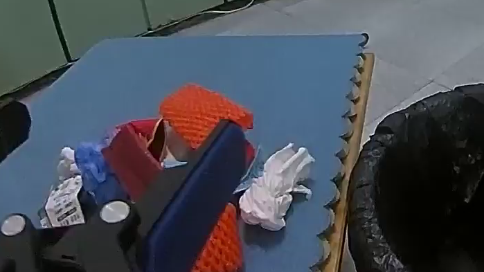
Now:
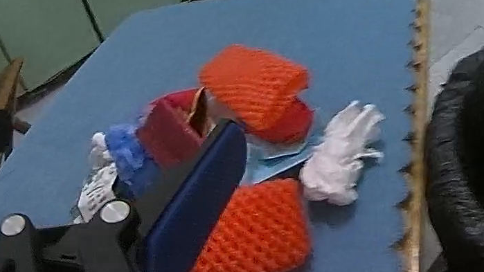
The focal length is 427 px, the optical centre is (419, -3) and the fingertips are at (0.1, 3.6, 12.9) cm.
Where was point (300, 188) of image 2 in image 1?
[237, 212]
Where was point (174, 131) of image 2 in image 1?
[135, 153]
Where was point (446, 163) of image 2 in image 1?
[362, 203]
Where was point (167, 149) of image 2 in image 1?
[128, 168]
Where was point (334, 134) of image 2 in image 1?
[271, 170]
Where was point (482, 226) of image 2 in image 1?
[387, 257]
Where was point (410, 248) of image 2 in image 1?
[328, 271]
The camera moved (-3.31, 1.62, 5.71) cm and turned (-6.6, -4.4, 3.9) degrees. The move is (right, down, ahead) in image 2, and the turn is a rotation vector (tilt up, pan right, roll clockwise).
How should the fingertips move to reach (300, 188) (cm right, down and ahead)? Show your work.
Match in image 1: (237, 212)
Lens distortion: too large to triangulate
Depth by eye: about 32.6 cm
Right of the camera: about -10.2 cm
Down from the camera: about 16.2 cm
From the fingertips = (right, down, depth) - fingertips = (-10.2, 16.2, 32.6) - (0.1, 3.6, 12.9) = (-10.3, 12.6, 19.7) cm
Would the fingertips close on that exact spot? no
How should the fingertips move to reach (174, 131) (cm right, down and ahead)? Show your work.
Match in image 1: (135, 153)
Lens distortion: too large to triangulate
Depth by eye: about 28.9 cm
Right of the camera: about -19.7 cm
Down from the camera: about 10.8 cm
From the fingertips = (right, down, depth) - fingertips = (-19.7, 10.8, 28.9) - (0.1, 3.6, 12.9) = (-19.8, 7.2, 16.0) cm
Would the fingertips close on that exact spot? no
